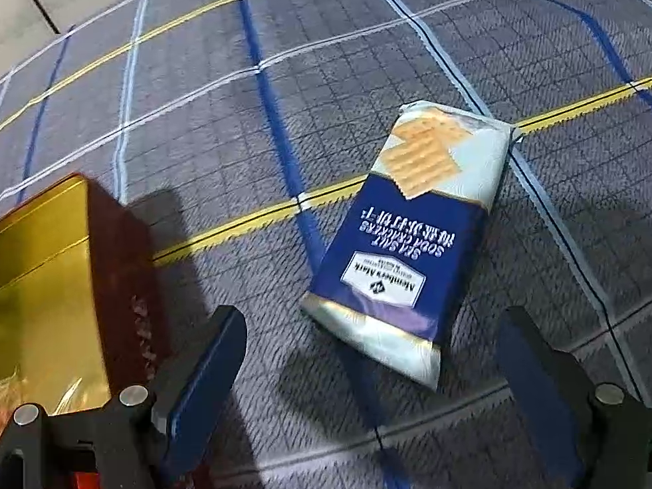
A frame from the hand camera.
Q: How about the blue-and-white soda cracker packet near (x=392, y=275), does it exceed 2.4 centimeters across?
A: Yep.
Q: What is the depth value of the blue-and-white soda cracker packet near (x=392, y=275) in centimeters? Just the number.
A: 15.0
